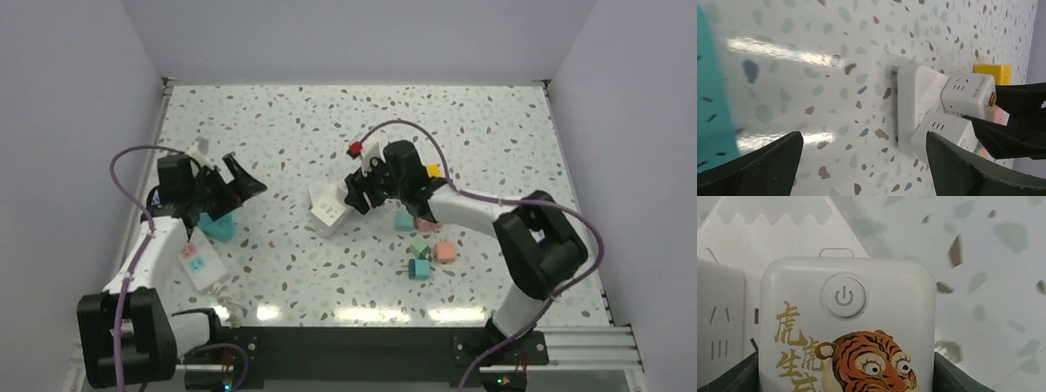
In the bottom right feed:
Please estimate the fingertips' distance from the tiger-print cube plug at x=843, y=348.
Answer:
3.3 cm.
